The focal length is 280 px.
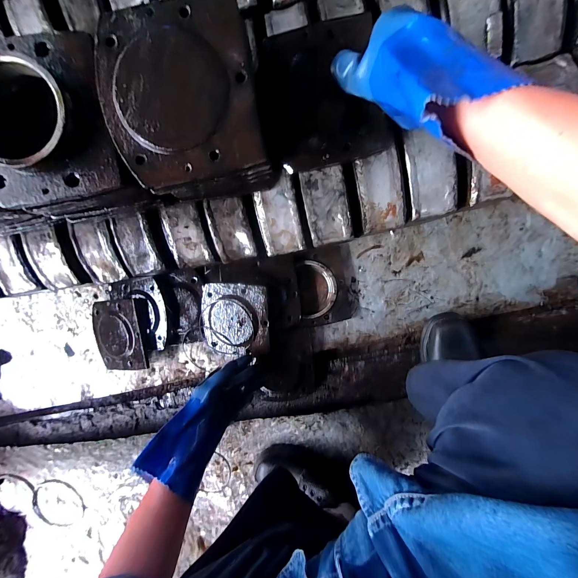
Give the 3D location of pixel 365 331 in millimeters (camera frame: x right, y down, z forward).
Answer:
(160, 88, 576)

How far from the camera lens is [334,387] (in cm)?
58.2

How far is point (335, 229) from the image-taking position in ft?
1.33

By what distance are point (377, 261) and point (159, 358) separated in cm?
52.2

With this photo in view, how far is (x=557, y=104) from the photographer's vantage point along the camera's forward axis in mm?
194

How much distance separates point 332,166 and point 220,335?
379 mm

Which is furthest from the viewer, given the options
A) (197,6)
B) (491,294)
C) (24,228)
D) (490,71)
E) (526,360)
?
(491,294)

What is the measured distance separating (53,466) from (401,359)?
0.91 m

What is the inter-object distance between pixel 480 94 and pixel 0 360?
1084 millimetres

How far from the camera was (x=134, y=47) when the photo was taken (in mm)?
277

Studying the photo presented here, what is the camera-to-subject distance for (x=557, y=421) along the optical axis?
14.8 cm

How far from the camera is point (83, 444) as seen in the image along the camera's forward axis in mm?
664

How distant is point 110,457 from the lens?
0.68m

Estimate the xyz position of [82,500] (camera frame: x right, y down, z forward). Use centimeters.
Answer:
(-55.2, 56.6, 75.1)

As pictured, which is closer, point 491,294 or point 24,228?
point 24,228

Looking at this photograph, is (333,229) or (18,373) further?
(18,373)

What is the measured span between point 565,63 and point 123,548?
82.2 cm

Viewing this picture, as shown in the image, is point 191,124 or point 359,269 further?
point 359,269

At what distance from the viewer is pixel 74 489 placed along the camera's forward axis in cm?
75.2

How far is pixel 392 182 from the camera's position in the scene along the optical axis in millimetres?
384

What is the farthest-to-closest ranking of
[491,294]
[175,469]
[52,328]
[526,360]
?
[52,328] → [491,294] → [175,469] → [526,360]

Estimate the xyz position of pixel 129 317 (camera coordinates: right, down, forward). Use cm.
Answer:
(-33.5, 6.1, 59.8)

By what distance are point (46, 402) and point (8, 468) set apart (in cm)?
25.0
